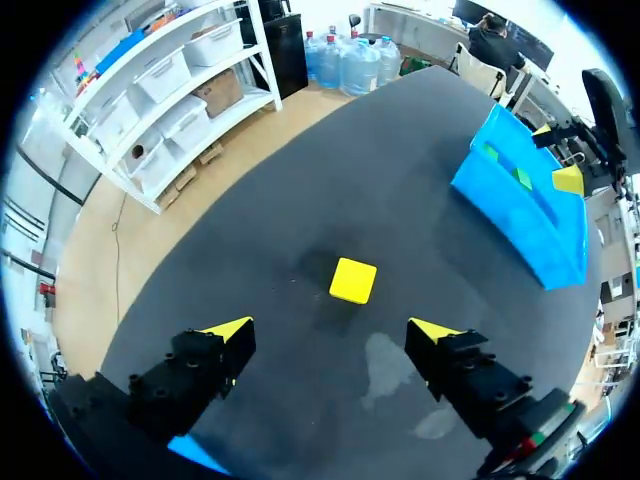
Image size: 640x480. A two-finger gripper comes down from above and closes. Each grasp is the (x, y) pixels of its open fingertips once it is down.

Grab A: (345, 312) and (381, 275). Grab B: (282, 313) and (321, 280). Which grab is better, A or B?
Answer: A

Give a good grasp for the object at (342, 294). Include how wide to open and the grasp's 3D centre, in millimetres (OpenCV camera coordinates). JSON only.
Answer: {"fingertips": [[322, 275], [379, 292]], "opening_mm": 52, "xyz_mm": [19, 35, 182]}

